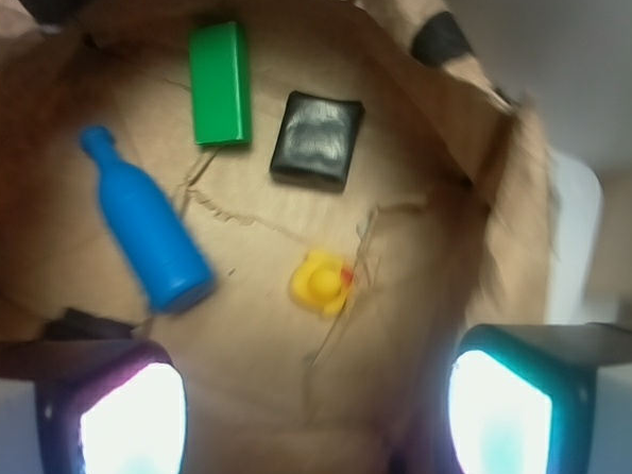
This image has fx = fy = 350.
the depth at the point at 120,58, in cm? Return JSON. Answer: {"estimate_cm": 20.8}
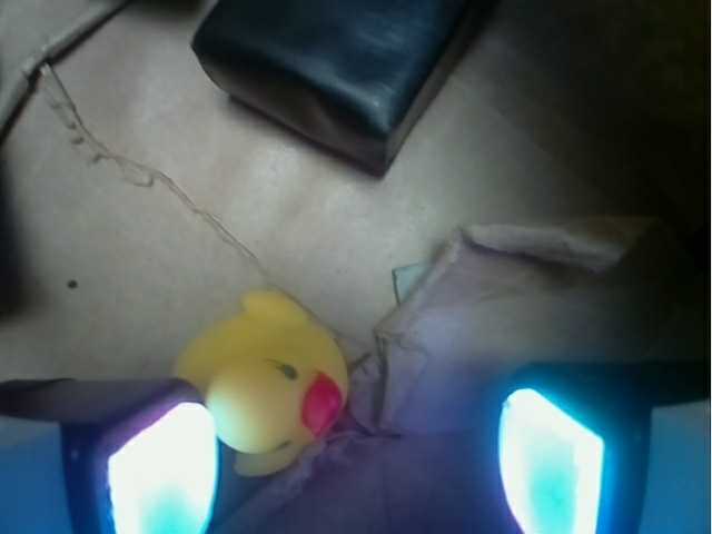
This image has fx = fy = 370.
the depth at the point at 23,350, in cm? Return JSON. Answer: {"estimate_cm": 8.7}
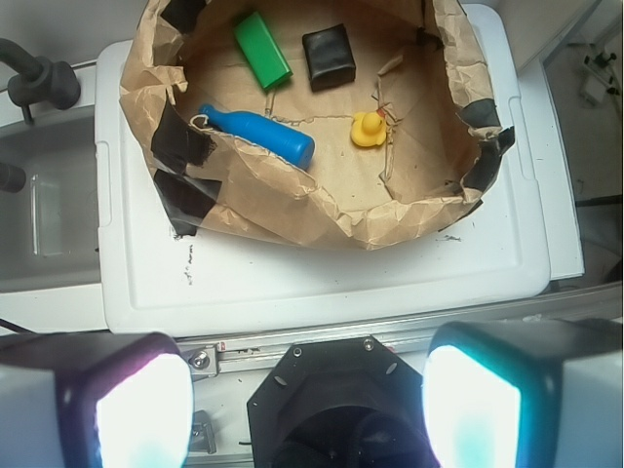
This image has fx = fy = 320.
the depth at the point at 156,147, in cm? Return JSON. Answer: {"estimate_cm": 20.7}
